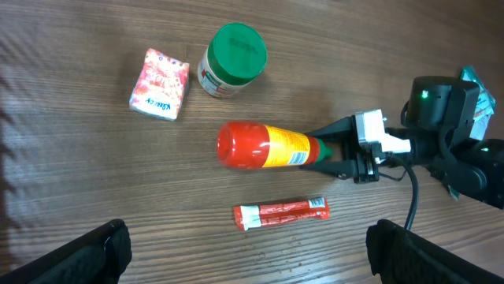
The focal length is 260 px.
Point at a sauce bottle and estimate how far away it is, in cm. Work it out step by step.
Pixel: (256, 146)
Endpoints: (274, 127), (274, 166)
Span in the image = 166 - 127 = 39 px
Physical span ≈ 5.0 cm
Distance from the camera = focal length · physical span / span in the image = 260 · 5.0 / 39 = 33.3 cm
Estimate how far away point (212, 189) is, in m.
0.339
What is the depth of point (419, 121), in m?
0.327
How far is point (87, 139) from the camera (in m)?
0.288
